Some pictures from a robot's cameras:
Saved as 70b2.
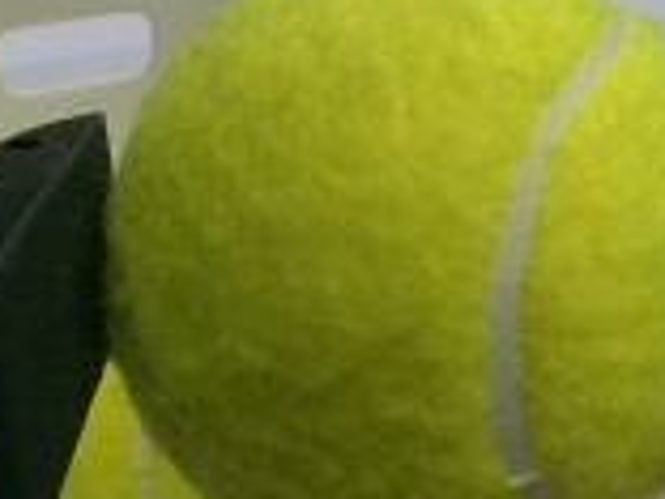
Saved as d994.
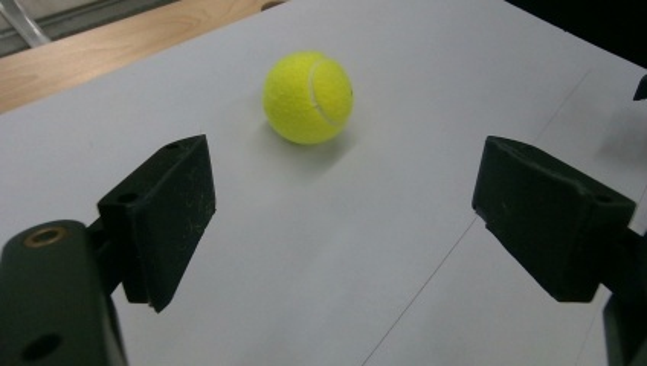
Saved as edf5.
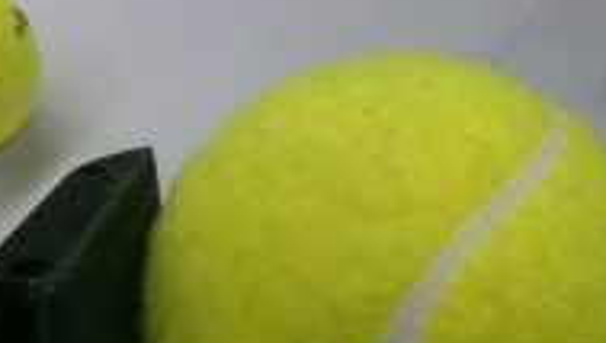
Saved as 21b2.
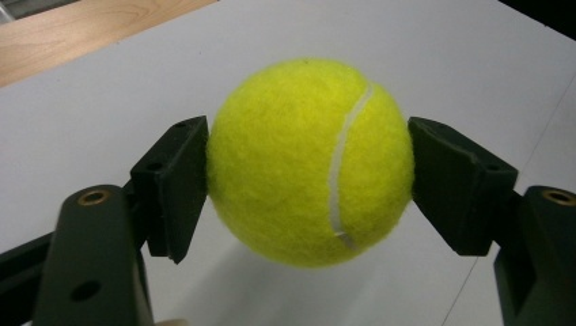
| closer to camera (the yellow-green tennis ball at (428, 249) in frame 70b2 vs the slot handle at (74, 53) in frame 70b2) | the yellow-green tennis ball |
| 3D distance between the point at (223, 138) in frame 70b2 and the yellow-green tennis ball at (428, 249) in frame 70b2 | 2.3 cm |
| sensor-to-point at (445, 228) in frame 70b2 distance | 7.9 cm |
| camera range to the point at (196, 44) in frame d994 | 31.7 cm |
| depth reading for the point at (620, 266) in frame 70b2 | 8.2 cm |
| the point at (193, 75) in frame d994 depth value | 29.2 cm |
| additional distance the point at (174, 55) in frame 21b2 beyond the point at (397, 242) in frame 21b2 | 5.8 cm |
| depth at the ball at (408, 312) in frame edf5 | 7.2 cm |
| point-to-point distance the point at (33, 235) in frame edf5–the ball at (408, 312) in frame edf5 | 4.6 cm |
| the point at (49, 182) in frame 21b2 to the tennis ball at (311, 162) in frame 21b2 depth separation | 8.9 cm |
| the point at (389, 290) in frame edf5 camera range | 7.3 cm |
